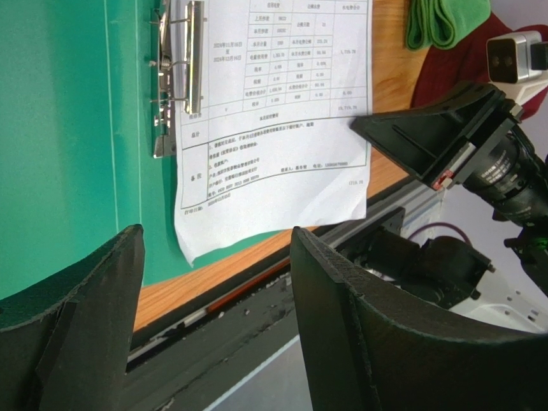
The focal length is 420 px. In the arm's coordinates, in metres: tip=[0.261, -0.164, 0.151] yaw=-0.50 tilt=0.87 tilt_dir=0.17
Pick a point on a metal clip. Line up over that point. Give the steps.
Metal clip: pixel (194, 20)
Spot straight below the gripper: (54, 150)
Gap right in the image ≈ 0.103 m
Gap up in the image ≈ 0.074 m
Image right, in the arm's axes = (cos(yaw), sin(yaw)) = (cos(-0.50), sin(-0.50)) = (0.878, -0.479)
Image up, in the arm's axes = (-sin(yaw), cos(yaw)) = (0.479, 0.878)
Move = gap right × image right + gap up × image up = 0.103 × (0.878, -0.479) + 0.074 × (0.479, 0.878) = (0.126, 0.016) m
Goal = tip + move = (0.261, -0.164) + (0.126, 0.016) = (0.387, -0.148) m
Length of the move = √(0.126² + 0.016²) = 0.127 m
Lined up before moving (within 0.02 m)? 0.127 ≥ 0.02, so no
